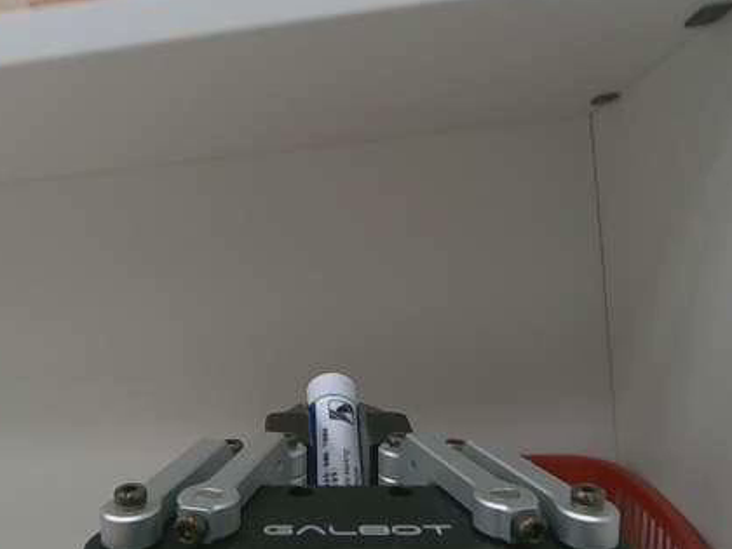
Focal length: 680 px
**Question:** How much is the distance from the surface at (x=124, y=368) to the surface at (x=49, y=143) (inches)? Round it.
**Answer:** 7 inches

**Question:** How much is the distance from the surface at (x=408, y=89) to the surface at (x=220, y=128) (inches)? Round it.
**Answer:** 4 inches

**Question:** How much is the distance from the surface at (x=602, y=0) to the surface at (x=638, y=82) (inches)? Round it.
**Answer:** 5 inches

**Question:** Which is the closer of the two, the surface at (x=408, y=89) or the surface at (x=602, y=0)?
**Answer:** the surface at (x=602, y=0)

**Question:** Let me know the depth of the surface at (x=638, y=82). [inches] Round it.
**Answer:** 14 inches

**Question:** Quick one: the surface at (x=220, y=128) or the surface at (x=464, y=403), which is farther out from the camera?
**Answer:** the surface at (x=464, y=403)

**Question:** closer to camera: the surface at (x=124, y=368) or the surface at (x=49, y=143)?
**Answer:** the surface at (x=49, y=143)

